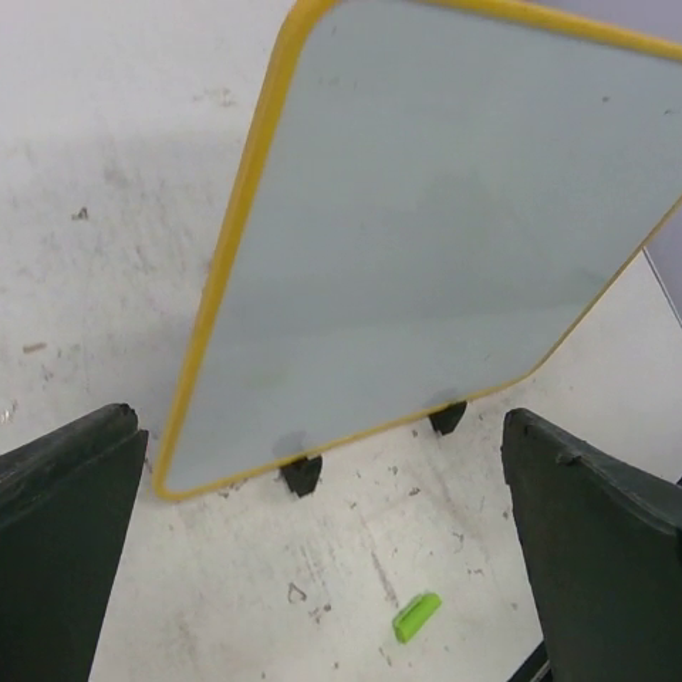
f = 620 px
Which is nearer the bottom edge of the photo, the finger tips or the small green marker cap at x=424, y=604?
the small green marker cap at x=424, y=604
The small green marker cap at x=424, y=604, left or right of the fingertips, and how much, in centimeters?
6.4 centimeters right
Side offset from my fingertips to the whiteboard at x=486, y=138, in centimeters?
6.6 centimeters right
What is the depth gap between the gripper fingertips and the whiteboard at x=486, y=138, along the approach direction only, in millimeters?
153 millimeters
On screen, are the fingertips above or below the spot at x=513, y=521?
above
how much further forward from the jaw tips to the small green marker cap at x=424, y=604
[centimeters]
5.3 centimeters
